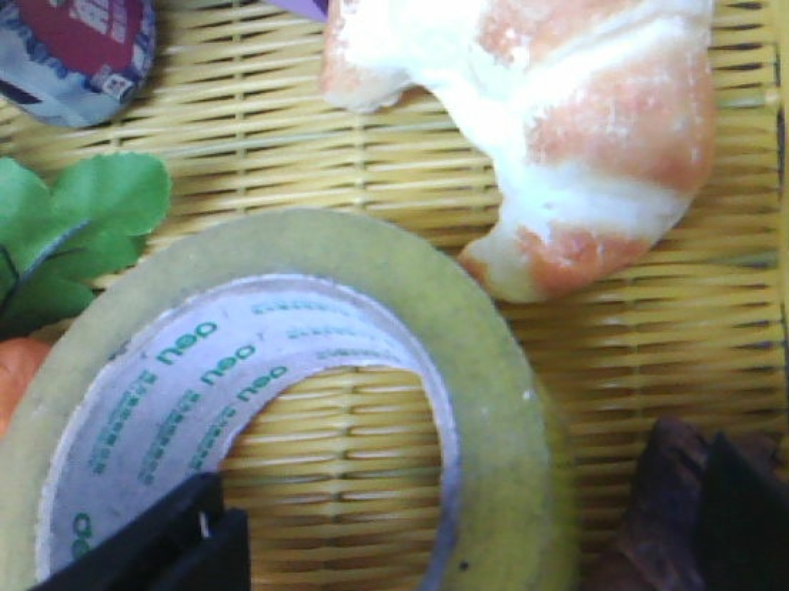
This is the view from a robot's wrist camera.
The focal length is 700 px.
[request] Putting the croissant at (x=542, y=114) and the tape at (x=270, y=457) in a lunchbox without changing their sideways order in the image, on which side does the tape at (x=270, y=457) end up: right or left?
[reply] left
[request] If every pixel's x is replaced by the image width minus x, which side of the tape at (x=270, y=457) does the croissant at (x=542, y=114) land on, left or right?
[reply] left
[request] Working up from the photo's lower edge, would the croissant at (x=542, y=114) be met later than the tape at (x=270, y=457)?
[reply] yes
